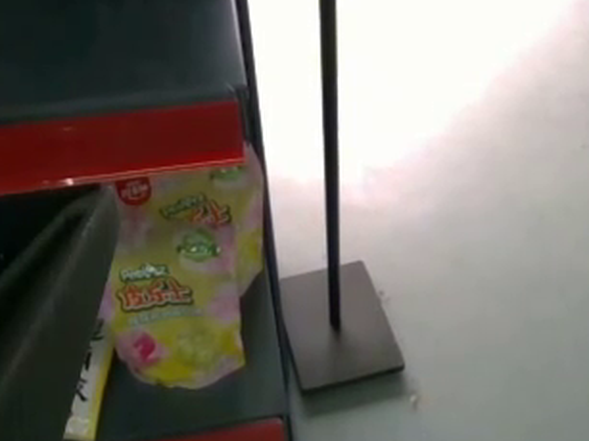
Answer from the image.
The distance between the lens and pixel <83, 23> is 44.2 cm.
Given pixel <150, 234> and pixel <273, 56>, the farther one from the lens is pixel <273, 56>.
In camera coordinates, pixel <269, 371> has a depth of 70.5 cm.
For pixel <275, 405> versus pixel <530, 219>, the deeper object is pixel <530, 219>.
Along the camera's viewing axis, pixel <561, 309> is 138.8 cm out.
